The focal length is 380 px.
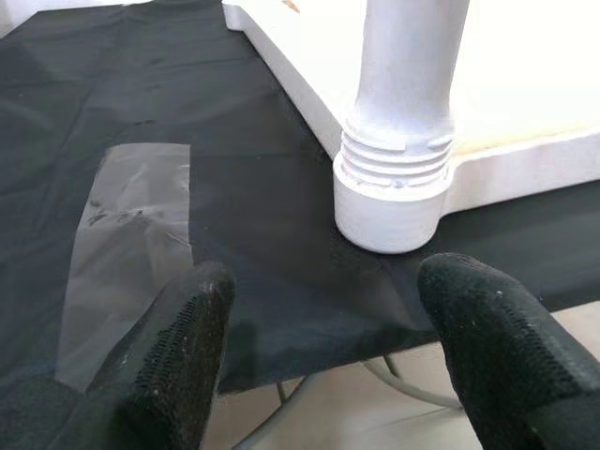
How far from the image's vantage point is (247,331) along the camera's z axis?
0.536 feet

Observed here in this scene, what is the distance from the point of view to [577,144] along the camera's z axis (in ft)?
0.593

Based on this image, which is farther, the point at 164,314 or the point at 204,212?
the point at 204,212

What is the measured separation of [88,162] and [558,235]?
0.931ft

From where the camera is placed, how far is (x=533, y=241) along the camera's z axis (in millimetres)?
178

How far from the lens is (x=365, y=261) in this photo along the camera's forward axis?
0.602ft

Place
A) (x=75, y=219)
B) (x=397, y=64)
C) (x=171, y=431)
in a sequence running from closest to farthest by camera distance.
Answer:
(x=171, y=431) → (x=397, y=64) → (x=75, y=219)

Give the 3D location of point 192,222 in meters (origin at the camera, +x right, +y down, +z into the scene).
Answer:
(-0.061, -0.001, 0.214)

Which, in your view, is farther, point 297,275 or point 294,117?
point 294,117

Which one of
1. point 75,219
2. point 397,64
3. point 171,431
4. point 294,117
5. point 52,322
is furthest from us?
point 294,117

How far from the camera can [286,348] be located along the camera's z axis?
6.21 inches

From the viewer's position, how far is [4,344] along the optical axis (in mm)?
160

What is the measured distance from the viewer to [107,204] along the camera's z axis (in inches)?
8.75

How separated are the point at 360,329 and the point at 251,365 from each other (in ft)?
0.156

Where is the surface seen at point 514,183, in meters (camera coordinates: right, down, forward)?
(0.109, -0.021, 0.190)

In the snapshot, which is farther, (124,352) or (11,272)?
(11,272)

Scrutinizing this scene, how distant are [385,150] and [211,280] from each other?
0.087 meters

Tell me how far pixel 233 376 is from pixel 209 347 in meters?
0.075

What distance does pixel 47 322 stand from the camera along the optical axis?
16.6cm

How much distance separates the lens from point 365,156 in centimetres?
14.8

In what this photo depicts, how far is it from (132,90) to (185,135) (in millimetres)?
113

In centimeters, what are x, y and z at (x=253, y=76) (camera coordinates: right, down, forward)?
(-4.4, -13.9, 35.4)

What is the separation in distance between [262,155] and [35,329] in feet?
0.524
